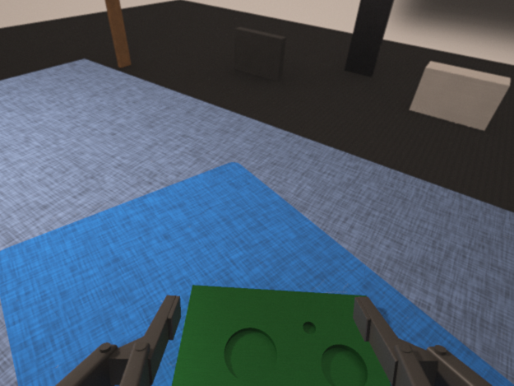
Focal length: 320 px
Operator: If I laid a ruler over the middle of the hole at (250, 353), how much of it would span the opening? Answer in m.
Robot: 0.043
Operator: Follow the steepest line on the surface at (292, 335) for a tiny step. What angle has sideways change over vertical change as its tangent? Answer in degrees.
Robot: 90
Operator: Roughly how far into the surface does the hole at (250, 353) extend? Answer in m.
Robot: 0.005
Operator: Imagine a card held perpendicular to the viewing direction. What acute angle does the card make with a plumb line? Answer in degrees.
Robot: 40
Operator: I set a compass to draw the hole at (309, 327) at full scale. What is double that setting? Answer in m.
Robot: 0.011
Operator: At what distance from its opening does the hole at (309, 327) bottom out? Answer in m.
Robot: 0.005
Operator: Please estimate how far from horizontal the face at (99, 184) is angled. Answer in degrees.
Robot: 0
